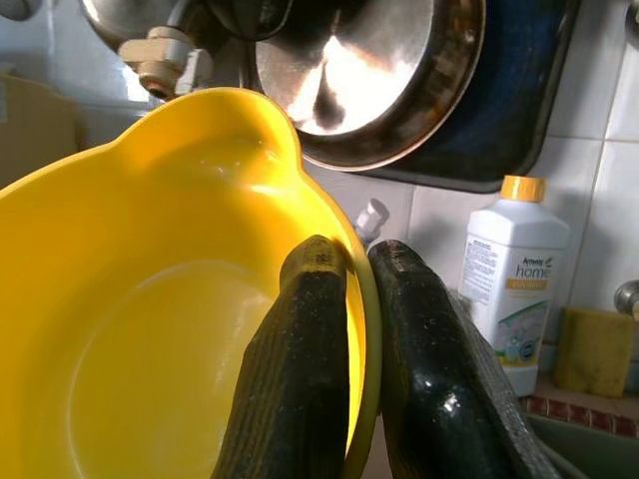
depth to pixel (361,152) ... 44 centimetres
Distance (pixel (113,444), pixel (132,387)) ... 2 centimetres
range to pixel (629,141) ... 42 centimetres
